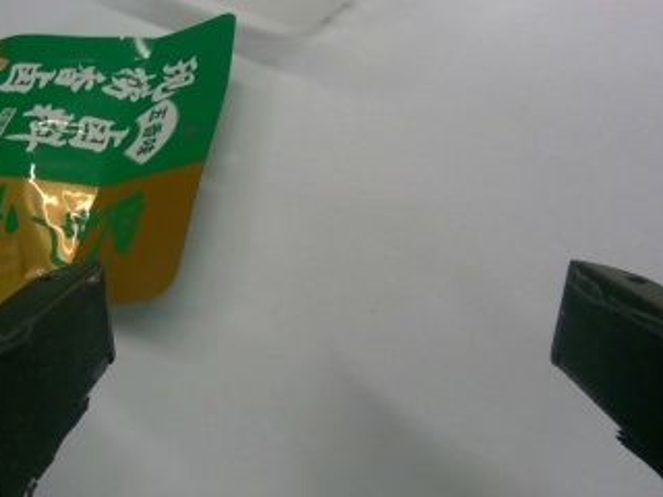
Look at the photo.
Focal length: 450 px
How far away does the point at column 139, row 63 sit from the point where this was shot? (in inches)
9.1 inches or so.
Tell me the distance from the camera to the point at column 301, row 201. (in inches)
I'd estimate 7.8 inches.
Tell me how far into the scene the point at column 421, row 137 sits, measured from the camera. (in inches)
Depth: 8.9 inches.
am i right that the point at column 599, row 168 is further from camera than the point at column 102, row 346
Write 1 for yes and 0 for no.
1
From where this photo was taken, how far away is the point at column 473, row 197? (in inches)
I'd say 8.1 inches.
